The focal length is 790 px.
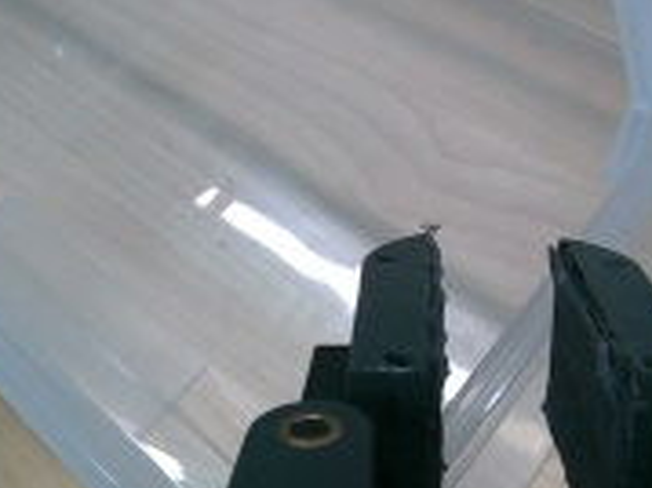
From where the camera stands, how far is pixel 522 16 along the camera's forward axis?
262 mm

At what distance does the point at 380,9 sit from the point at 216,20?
6.2 centimetres

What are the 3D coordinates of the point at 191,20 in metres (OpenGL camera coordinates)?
(-0.049, 0.083, -0.302)

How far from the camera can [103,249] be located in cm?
26.0

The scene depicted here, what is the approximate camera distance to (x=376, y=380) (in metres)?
0.078

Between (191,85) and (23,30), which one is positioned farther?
(23,30)

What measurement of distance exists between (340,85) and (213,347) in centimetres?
9.8

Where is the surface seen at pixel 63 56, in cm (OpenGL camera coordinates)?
(-9.6, 7.0, -31.0)

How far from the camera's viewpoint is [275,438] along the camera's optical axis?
0.073 metres

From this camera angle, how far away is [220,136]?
27.0 cm

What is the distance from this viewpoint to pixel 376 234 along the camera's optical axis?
235mm

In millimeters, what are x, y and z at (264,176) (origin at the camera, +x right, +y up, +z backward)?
(-19, 21, -257)

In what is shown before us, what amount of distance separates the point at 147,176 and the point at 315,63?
68 mm

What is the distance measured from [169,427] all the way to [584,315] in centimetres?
15.9

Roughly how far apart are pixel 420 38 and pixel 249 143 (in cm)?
6.8

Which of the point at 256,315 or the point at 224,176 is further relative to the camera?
the point at 224,176

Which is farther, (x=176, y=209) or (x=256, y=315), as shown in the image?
(x=176, y=209)

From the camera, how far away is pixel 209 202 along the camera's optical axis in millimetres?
258

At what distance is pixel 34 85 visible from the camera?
0.306 m

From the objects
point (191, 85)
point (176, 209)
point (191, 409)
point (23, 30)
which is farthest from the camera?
point (23, 30)

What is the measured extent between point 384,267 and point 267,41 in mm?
200

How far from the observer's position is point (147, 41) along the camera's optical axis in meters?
0.302

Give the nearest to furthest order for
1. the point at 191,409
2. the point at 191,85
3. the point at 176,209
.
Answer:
the point at 191,409 → the point at 176,209 → the point at 191,85
